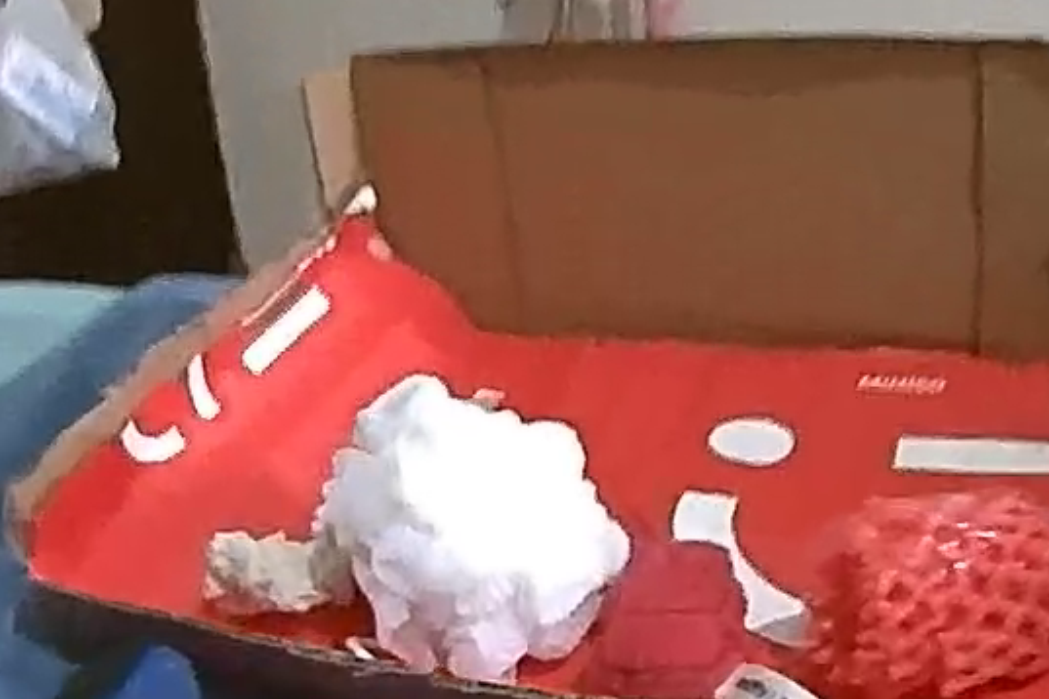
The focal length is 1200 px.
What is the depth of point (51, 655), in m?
0.353
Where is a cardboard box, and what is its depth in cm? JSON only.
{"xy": [840, 237], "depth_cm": 49.9}
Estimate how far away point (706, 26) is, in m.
1.452
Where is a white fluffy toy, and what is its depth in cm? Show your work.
Position in the image: (471, 528)
Edge pixels: (326, 487), (607, 589)
Apparent size = √((607 − 326)² + (589 − 487)²) = 299 px
True size ≈ 8.5 cm
Depth = focal length × true size / apparent size = 1200 × 8.5 / 299 = 34.1 cm
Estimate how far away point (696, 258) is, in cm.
52.0
